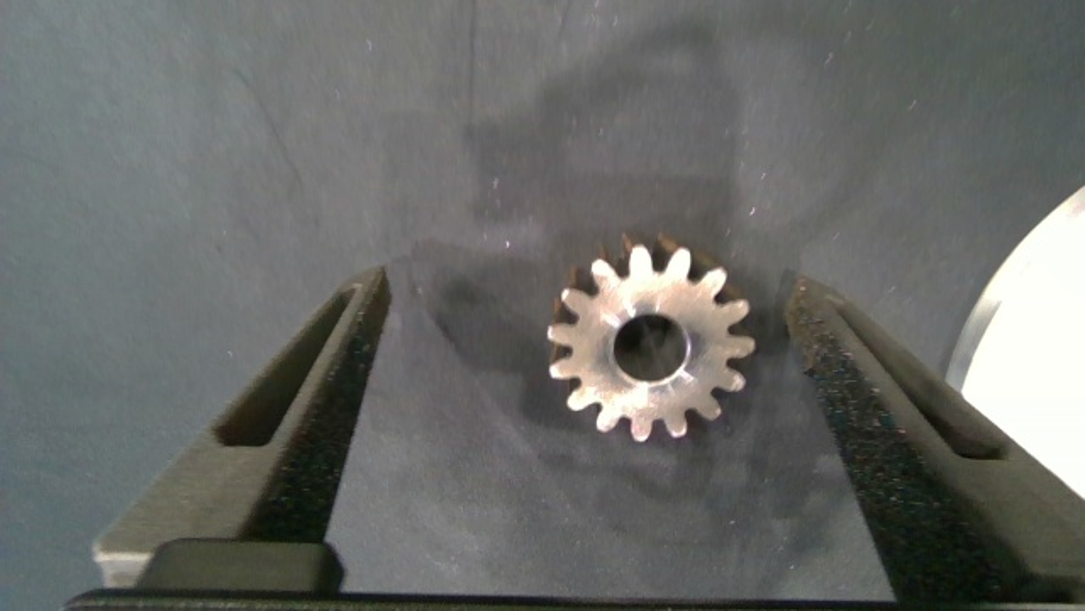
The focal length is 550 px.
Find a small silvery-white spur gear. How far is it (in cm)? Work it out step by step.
Position in the image: (650, 341)
Endpoints: (565, 346), (747, 337)
Size in pixels = sqrt((747 - 565)^2 + (346 - 337)^2) = 182 px
Physical size ≈ 4.0 cm
Distance from the camera = focal length * physical size / size in pixels = 550 * 4.0 / 182 = 12.1 cm
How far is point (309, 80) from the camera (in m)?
0.129
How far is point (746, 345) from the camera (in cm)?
12.0
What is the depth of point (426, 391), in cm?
14.8
